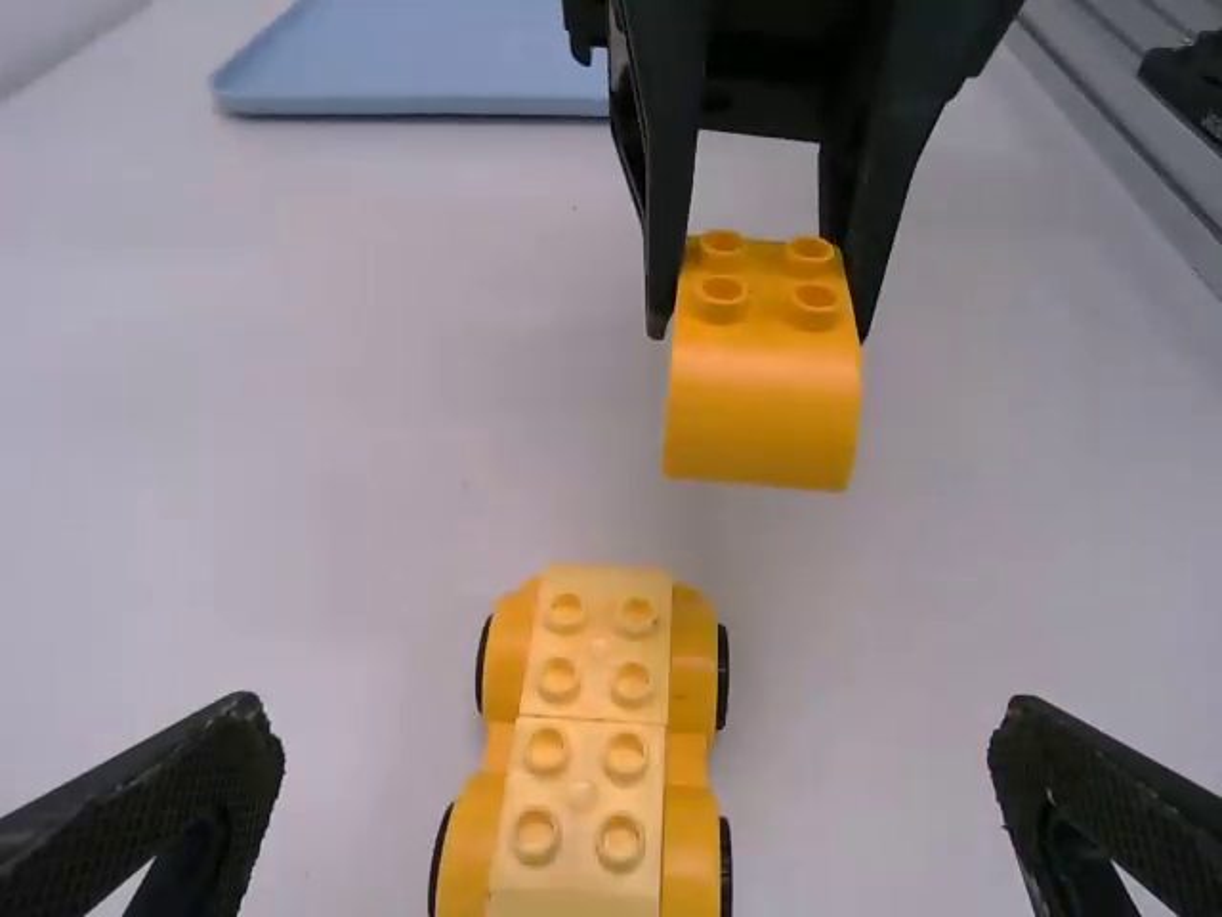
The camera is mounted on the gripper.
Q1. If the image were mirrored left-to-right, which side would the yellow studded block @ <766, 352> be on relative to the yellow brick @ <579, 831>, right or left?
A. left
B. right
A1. A

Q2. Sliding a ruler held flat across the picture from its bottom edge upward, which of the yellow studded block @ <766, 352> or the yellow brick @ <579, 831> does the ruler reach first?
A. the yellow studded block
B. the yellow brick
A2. B

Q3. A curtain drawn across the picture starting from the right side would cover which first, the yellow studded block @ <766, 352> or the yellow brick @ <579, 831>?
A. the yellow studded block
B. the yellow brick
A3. A

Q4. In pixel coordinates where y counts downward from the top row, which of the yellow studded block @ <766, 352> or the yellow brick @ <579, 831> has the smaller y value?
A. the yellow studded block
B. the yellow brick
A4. A

